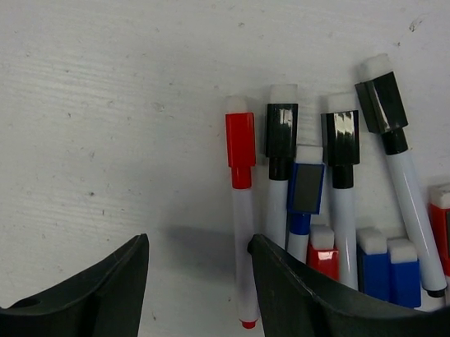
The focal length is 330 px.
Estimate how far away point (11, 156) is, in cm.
16.6
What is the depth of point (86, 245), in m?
0.17
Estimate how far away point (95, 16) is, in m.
0.15
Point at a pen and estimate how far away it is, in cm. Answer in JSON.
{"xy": [378, 91], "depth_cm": 12.9}
